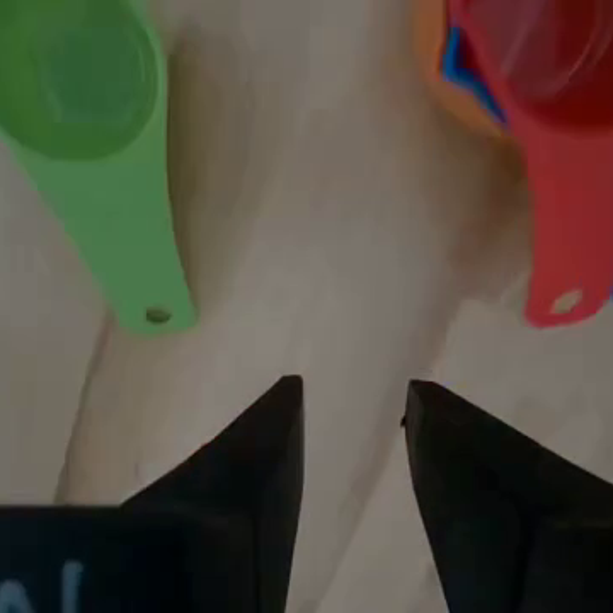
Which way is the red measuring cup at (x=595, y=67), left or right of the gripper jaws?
right
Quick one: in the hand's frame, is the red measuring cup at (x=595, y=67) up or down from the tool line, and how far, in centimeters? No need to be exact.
7 up
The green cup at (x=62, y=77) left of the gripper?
yes
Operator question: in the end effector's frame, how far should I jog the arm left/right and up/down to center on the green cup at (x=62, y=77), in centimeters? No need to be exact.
9 left, 7 up
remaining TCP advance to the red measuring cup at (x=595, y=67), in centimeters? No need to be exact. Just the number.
10
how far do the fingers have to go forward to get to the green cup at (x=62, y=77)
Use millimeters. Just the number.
95
